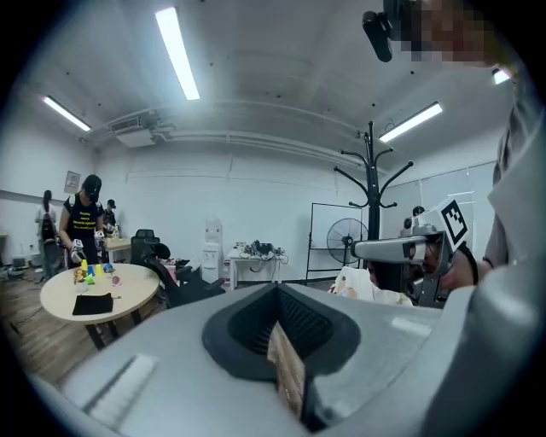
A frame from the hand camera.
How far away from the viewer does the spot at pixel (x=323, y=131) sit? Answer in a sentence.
Along the camera's viewing axis, the spot at pixel (x=323, y=131) is 2319 mm out.
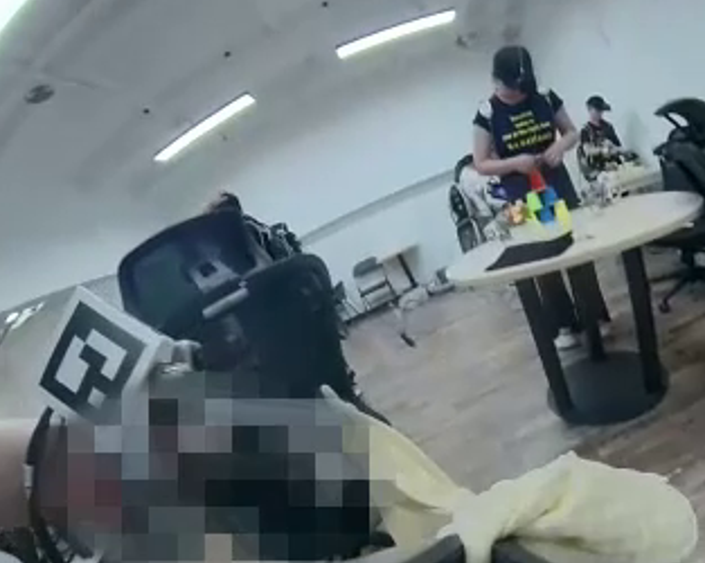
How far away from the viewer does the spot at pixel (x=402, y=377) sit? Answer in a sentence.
Along the camera's viewing axis, the spot at pixel (x=402, y=377) is 2459 mm out.
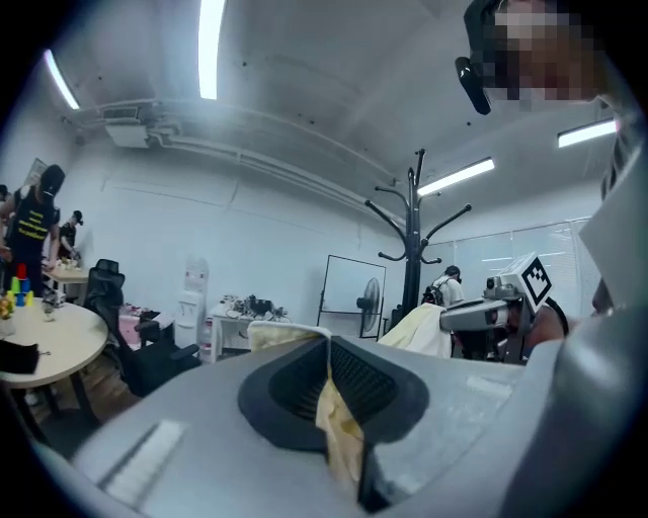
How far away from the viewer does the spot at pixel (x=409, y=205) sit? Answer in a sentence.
Along the camera's viewing axis, the spot at pixel (x=409, y=205) is 533 mm out.
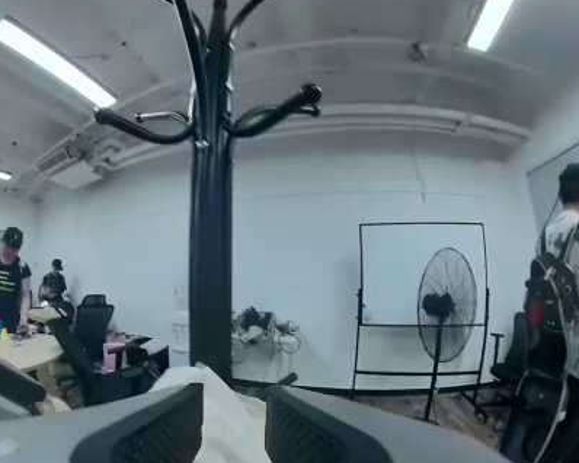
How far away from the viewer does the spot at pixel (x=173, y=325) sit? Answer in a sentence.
Along the camera's viewing axis, the spot at pixel (x=173, y=325) is 1977 mm out.
